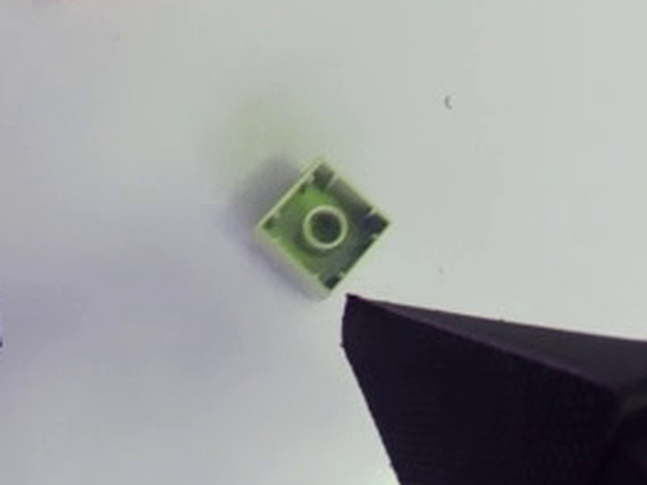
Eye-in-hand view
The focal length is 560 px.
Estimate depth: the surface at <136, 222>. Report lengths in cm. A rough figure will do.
18 centimeters
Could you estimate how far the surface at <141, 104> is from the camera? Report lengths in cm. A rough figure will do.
19 centimeters
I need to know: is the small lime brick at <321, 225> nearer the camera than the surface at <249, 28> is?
yes
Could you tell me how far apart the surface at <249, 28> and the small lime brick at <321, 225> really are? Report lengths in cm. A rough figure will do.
8 centimeters
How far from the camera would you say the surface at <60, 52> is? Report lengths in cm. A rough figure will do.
19 centimeters
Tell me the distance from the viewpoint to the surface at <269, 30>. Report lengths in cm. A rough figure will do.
20 centimeters
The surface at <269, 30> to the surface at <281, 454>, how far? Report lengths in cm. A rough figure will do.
15 centimeters
